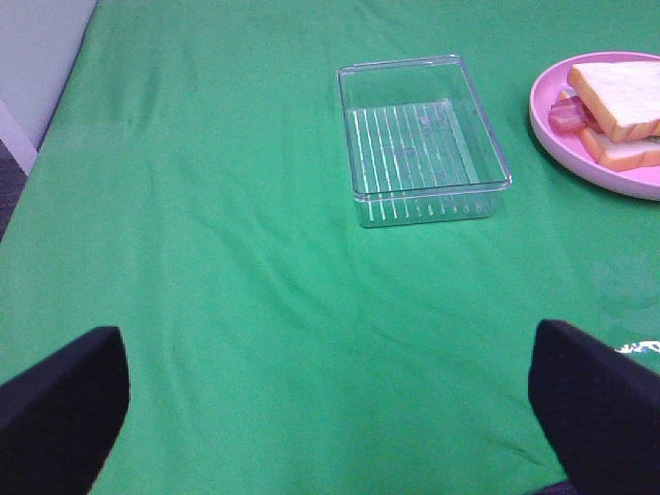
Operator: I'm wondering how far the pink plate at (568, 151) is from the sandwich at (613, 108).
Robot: It comes to 0.060 meters.
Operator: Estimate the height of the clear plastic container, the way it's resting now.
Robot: It's 0.046 meters tall.
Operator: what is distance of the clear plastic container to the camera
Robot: It's about 0.527 meters away.
